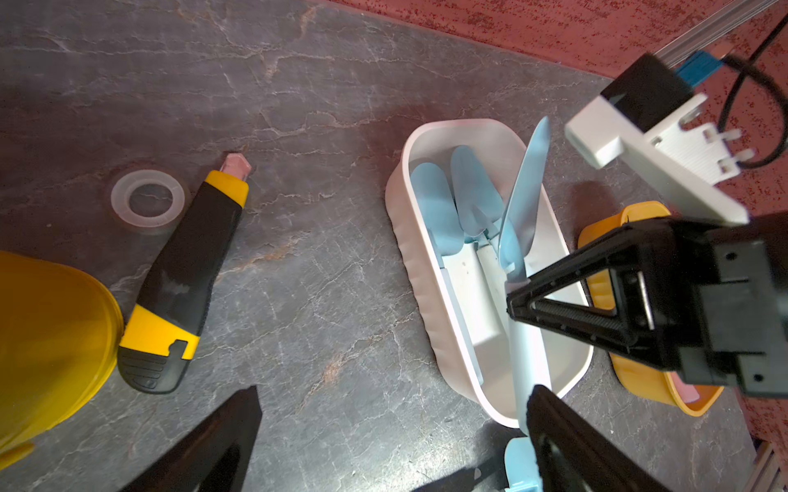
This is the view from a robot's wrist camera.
(1) Which side edge, right or left, could the yellow cup at pixel column 72, row 306 reach with the shorter sideways trip?
Solution: left
(2) If I tell the robot to shift its gripper rightward in the camera frame, will that help it reach the yellow cup at pixel column 72, row 306?
Solution: no
